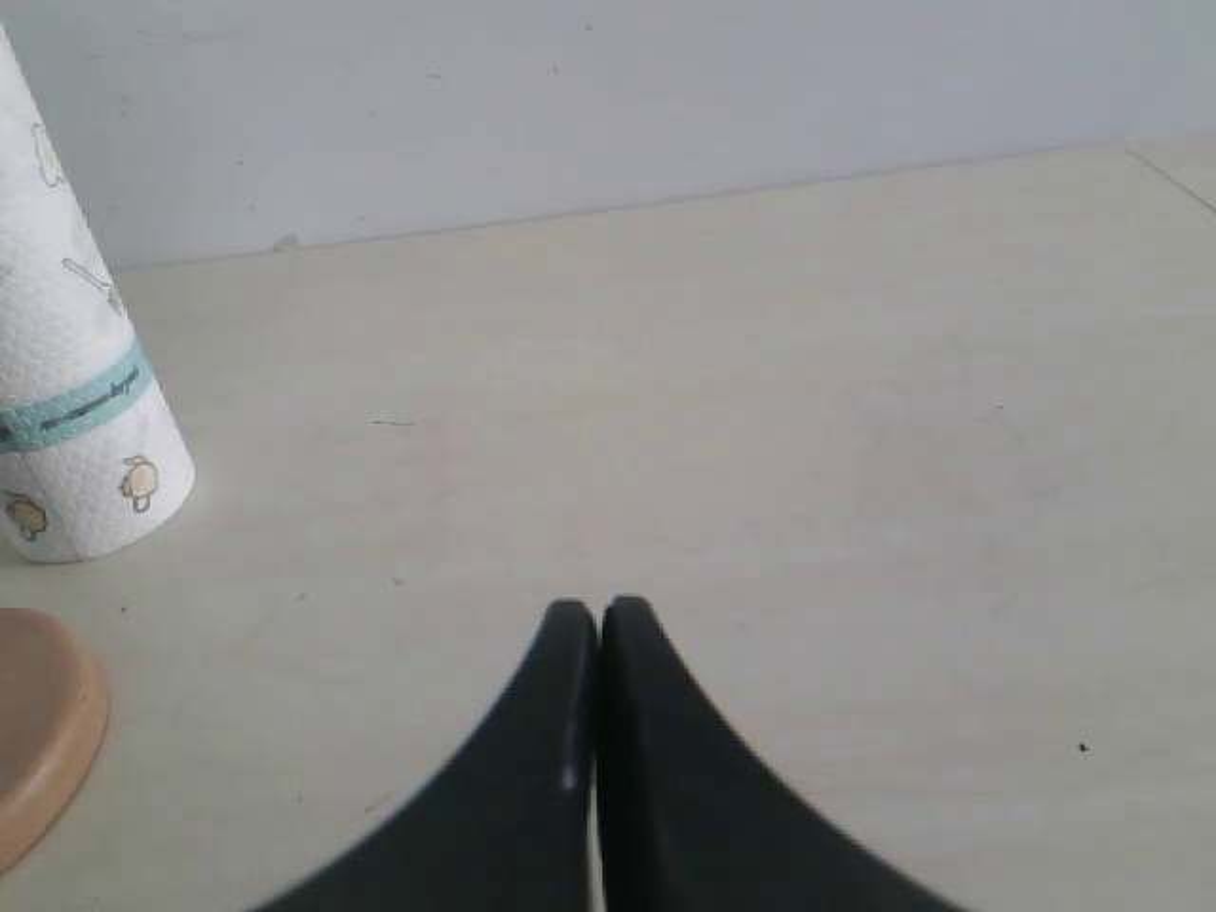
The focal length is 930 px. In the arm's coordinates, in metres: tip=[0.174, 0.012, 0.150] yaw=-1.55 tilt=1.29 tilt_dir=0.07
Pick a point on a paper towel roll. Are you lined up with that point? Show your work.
Paper towel roll: pixel (67, 399)
Going straight down, the gripper lands: below the picture
Error right in the picture ≈ -0.232 m
Error up in the picture ≈ 0.236 m
Picture right, in the arm's axes = (cos(yaw), sin(yaw)) = (cos(-1.55), sin(-1.55)) = (0.021, -1.000)
Picture up, in the arm's axes = (-sin(yaw), cos(yaw)) = (1.000, 0.021)
Move = error right · picture right + error up · picture up = -0.232 · (0.021, -1.000) + 0.236 · (1.000, 0.021) = (0.231, 0.237) m
New position = tip + move = (0.174, 0.012) + (0.231, 0.237) = (0.405, 0.249) m
Distance to move = √(0.231² + 0.237²) = 0.331 m
Lined up (within 0.02 m)? 0.331 ≥ 0.02, so no
